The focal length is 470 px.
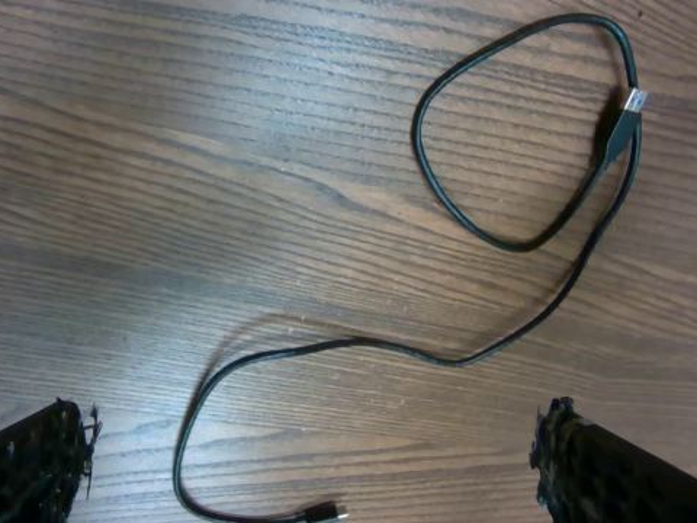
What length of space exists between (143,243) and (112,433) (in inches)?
4.72

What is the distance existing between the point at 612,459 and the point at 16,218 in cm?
25.3

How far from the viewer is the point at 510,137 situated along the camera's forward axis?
0.929 feet

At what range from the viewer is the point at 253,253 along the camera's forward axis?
0.851 ft

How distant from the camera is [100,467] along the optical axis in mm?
274

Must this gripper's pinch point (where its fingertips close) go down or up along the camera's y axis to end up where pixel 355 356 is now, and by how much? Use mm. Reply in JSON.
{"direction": "down", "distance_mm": 27}

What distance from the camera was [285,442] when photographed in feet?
1.007

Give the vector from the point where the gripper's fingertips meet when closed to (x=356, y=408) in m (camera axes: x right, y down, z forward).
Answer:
(0.012, 0.064, 0.220)

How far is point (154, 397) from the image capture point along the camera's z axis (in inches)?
10.62

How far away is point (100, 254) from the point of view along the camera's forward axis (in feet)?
0.772

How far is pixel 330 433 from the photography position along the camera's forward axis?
315 millimetres

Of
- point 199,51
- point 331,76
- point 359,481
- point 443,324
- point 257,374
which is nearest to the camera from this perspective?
point 199,51

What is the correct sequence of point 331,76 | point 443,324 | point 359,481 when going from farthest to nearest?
point 359,481, point 443,324, point 331,76

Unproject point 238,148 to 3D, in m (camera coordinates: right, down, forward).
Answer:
(-0.057, -0.058, 0.239)

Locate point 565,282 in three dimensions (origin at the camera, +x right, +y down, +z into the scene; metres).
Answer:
(0.148, 0.014, 0.331)

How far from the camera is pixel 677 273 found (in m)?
0.360

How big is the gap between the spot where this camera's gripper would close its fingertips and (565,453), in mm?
48

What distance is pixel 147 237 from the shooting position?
0.240 meters

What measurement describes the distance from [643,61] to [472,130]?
118mm

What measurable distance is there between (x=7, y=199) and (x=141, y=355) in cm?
10.5

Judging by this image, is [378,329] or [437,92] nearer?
[437,92]

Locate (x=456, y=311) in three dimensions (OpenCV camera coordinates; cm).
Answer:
(7.0, 3.3, 31.3)

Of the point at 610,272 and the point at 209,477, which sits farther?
the point at 610,272

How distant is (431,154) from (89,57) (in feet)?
0.592

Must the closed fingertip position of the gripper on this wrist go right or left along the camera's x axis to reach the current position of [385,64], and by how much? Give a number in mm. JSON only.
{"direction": "right", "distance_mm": 26}

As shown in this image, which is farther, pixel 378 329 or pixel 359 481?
pixel 359 481

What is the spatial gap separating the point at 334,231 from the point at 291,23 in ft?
0.358
